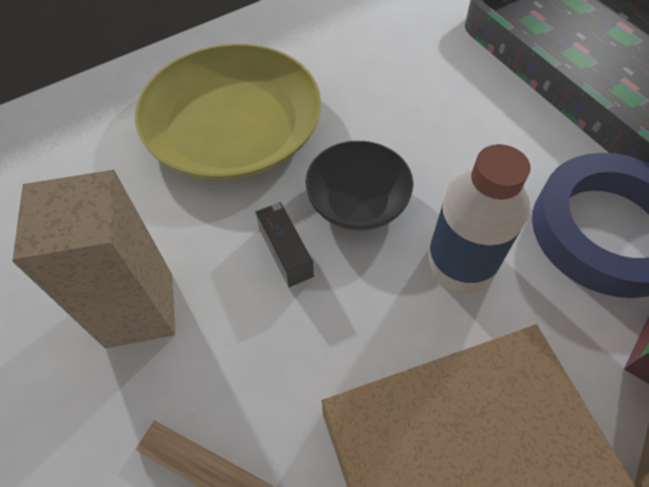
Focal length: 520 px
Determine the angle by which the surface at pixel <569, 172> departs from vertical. 90 deg.
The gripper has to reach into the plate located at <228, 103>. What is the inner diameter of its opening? 153 mm.
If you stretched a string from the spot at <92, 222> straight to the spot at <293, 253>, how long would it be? 139 mm.
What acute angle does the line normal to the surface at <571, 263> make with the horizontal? 0 deg.
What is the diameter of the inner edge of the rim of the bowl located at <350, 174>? 79 mm.
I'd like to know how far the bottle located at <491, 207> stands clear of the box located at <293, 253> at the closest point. 84 mm.
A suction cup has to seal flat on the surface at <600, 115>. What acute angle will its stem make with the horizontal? 0 deg.
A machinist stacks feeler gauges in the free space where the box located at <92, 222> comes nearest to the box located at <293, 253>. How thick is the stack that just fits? 72 mm.
